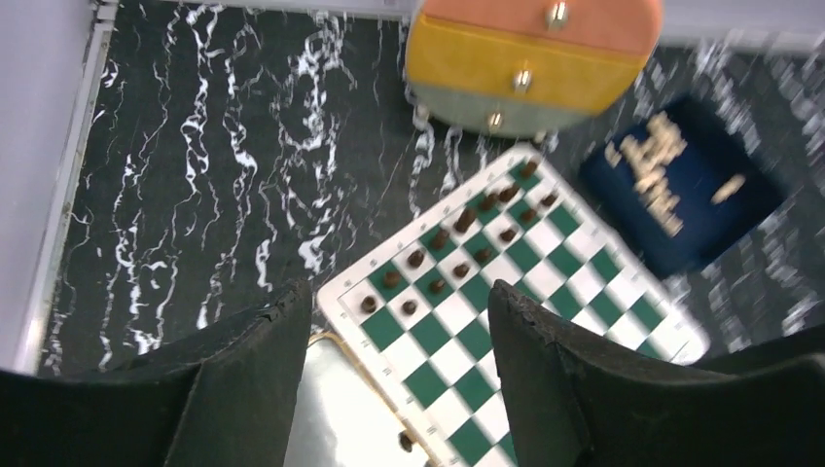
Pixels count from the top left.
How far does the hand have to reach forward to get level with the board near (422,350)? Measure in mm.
~114 millimeters
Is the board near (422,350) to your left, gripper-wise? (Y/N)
N
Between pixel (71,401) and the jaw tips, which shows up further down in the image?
pixel (71,401)
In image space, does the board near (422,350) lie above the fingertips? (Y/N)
N
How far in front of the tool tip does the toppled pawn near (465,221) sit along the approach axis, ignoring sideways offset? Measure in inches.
~9.6 inches
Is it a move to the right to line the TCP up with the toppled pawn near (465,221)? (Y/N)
Y
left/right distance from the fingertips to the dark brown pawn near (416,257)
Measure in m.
0.016 meters right
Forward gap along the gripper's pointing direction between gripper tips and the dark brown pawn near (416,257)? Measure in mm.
~202 millimeters
